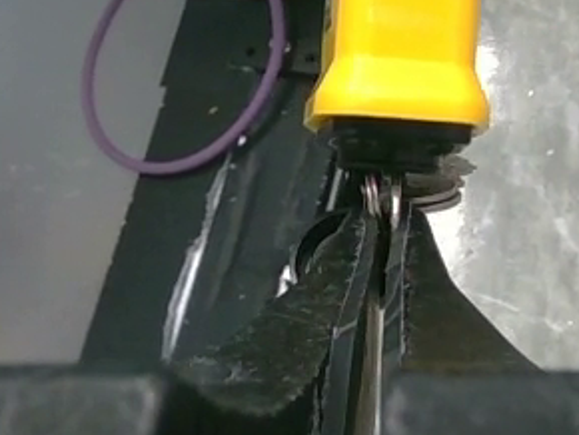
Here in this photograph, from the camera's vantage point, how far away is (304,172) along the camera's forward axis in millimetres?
463

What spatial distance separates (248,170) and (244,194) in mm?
15

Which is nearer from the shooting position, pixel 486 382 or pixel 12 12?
pixel 486 382

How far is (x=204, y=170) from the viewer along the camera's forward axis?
48.2cm

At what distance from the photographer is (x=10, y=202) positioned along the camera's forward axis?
20.70 inches

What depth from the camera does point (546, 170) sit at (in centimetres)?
41.3

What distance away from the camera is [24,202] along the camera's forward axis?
20.55 inches

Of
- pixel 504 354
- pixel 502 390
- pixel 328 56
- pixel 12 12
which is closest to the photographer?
pixel 502 390

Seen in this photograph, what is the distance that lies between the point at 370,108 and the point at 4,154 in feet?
1.53

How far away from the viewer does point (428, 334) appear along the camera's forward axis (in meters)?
0.09

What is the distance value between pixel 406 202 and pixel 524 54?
13.07 inches

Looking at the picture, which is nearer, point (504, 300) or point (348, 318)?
point (348, 318)

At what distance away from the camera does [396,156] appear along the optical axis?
0.13 metres

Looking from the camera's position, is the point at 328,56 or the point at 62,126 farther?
the point at 62,126

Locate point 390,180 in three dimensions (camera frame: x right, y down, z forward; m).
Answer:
(0.017, -0.006, 0.135)

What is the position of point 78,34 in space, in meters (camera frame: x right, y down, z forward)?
(-0.141, -0.124, 0.547)

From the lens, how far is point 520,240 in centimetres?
40.8

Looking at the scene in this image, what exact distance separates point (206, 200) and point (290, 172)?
0.170 ft

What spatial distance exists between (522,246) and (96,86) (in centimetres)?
29.3

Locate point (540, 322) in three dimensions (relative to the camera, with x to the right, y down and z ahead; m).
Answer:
(0.127, 0.054, 0.394)

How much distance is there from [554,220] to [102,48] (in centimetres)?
31.5

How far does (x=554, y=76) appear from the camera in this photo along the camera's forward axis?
424 millimetres

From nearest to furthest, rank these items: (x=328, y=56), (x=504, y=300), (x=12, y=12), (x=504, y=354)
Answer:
(x=504, y=354) < (x=328, y=56) < (x=504, y=300) < (x=12, y=12)
